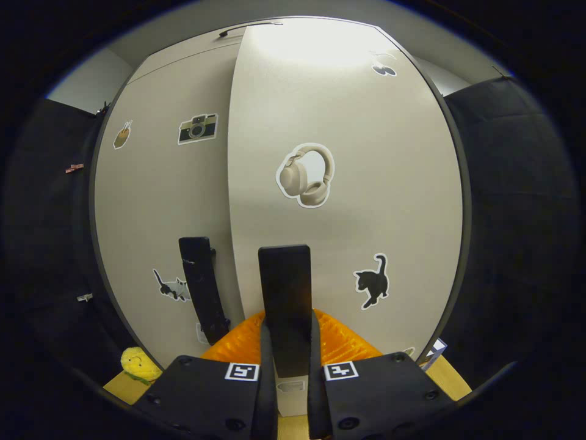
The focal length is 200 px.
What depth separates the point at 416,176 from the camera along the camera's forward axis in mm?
141

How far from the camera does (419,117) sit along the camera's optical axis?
132mm

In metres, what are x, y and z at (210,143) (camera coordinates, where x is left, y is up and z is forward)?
(0.103, 0.109, 0.213)

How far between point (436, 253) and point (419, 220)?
0.047 metres

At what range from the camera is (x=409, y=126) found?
0.134m

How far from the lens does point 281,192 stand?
5.48 inches

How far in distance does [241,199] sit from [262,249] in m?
0.051

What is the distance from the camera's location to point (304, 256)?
0.108 m

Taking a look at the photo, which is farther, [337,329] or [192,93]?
[192,93]

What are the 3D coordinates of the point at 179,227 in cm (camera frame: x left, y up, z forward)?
(14.3, -0.9, 21.5)

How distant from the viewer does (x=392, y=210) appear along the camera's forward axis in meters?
0.144

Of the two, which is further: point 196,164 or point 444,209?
point 196,164

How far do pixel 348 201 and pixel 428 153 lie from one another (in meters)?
0.099

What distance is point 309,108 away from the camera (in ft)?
0.433

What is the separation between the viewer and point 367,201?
14.2 cm

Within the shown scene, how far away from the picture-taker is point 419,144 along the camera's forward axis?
0.137 meters

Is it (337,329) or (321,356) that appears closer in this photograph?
(321,356)

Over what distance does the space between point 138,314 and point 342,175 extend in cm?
37.4

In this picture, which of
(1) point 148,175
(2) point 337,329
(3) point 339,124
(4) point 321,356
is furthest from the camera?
(1) point 148,175

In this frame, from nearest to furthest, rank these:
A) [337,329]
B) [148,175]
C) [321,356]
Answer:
1. [321,356]
2. [337,329]
3. [148,175]

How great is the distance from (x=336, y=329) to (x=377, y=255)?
76 mm

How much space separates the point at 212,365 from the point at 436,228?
8.00 inches

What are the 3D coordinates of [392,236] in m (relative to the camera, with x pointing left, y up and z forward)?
(-0.083, -0.015, 0.146)
